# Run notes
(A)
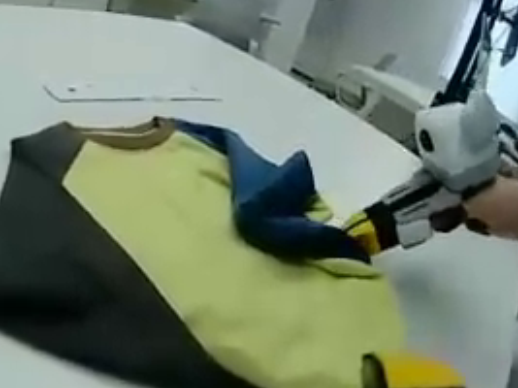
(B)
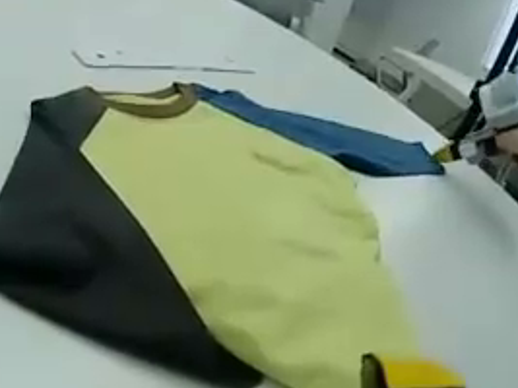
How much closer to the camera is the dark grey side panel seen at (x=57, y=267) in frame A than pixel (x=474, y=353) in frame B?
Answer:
0.103 meters
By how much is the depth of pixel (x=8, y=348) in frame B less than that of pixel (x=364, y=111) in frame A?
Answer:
2.615 meters
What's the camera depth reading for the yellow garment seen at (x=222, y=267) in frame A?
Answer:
0.300 meters
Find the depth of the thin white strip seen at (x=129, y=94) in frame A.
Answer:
0.533 meters
